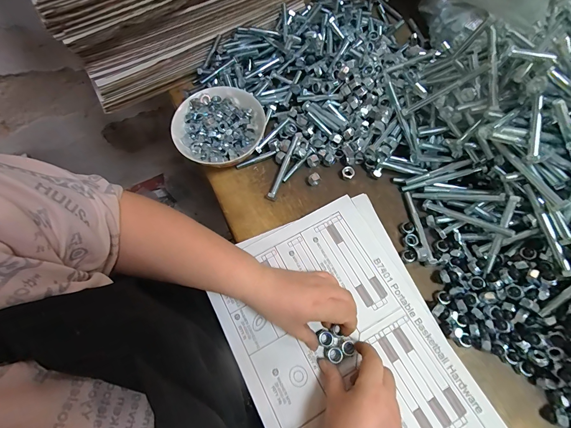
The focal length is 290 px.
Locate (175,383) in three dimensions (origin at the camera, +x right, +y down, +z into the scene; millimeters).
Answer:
(-63, 96, 167)

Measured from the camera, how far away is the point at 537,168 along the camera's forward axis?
1.134ft

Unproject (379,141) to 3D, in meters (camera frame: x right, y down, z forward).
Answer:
(0.134, -0.105, 0.420)

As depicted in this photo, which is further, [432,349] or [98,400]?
[432,349]

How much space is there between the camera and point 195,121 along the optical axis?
1.394 feet

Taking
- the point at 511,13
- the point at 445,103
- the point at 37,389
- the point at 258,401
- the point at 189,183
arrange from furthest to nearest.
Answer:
the point at 189,183, the point at 511,13, the point at 445,103, the point at 258,401, the point at 37,389

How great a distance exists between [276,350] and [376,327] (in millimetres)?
122

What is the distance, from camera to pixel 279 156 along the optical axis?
441 millimetres

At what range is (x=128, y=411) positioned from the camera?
6.65 inches

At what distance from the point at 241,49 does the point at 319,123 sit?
19.3 centimetres

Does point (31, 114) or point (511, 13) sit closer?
point (511, 13)

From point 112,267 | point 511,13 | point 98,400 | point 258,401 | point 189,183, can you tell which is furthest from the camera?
point 189,183

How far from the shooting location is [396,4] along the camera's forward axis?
2.157 ft

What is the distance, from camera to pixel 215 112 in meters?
0.430

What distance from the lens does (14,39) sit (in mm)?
537

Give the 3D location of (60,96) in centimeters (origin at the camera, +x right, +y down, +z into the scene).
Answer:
(-53.9, -28.1, 67.7)

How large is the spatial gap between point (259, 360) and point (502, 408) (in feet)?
0.885

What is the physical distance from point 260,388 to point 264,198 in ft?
0.786

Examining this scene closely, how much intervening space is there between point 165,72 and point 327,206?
1.129ft

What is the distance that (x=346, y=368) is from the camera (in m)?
0.340

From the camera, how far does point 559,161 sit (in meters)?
0.341

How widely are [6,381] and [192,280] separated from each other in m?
0.183

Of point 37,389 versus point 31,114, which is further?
point 31,114
